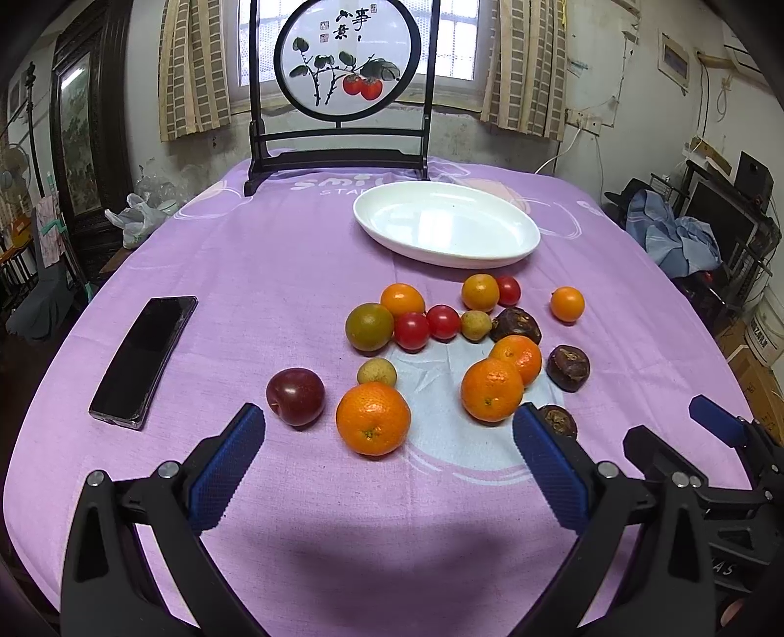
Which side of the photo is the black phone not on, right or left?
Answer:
right
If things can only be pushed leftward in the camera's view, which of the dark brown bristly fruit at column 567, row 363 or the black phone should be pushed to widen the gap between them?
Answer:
the black phone
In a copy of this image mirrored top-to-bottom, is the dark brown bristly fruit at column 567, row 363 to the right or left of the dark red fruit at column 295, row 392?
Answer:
right
